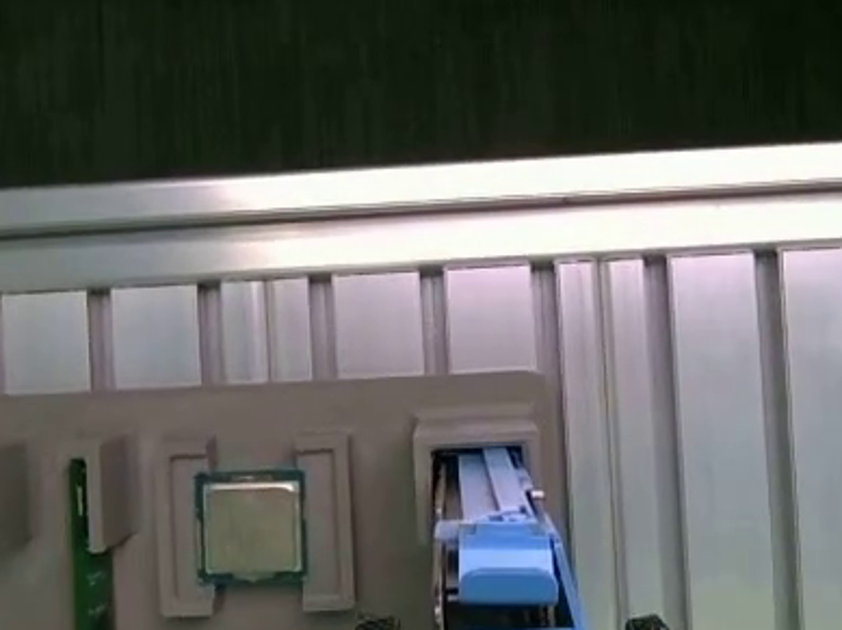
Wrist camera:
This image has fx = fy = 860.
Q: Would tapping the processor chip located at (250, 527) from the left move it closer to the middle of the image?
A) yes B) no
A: A) yes
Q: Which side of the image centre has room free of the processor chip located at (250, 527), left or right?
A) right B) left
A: A) right
